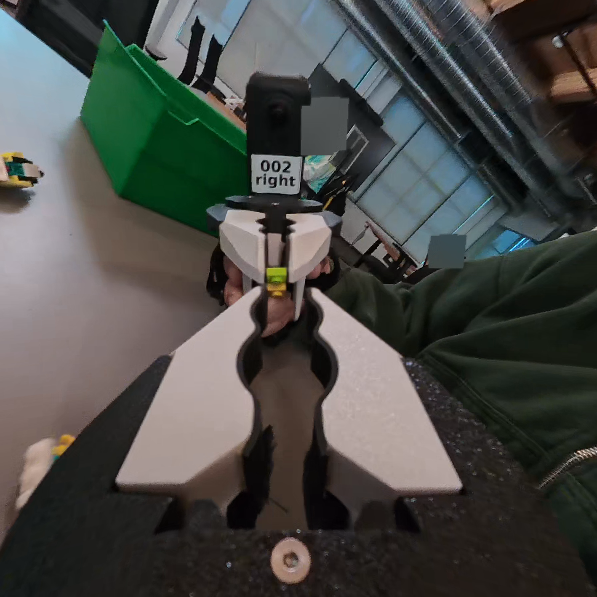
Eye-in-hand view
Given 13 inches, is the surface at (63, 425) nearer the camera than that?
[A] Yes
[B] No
A
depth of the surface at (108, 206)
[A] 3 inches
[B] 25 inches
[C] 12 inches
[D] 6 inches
C
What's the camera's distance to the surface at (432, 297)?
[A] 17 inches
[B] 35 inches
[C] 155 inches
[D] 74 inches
A
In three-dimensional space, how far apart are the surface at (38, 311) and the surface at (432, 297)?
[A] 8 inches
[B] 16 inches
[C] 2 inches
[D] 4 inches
B
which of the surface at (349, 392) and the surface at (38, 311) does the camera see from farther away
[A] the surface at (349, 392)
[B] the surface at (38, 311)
B
